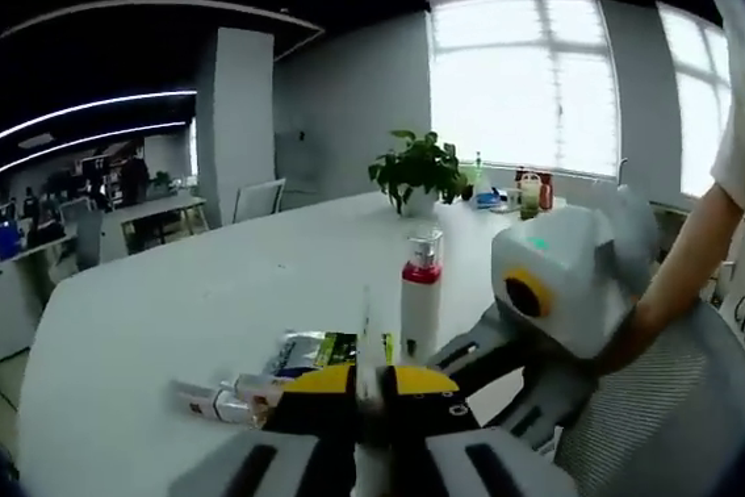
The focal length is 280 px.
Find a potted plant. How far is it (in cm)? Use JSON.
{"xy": [419, 174], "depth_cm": 98.0}
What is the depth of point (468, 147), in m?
2.370
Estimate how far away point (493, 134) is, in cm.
219.8
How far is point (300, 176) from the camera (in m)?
3.577
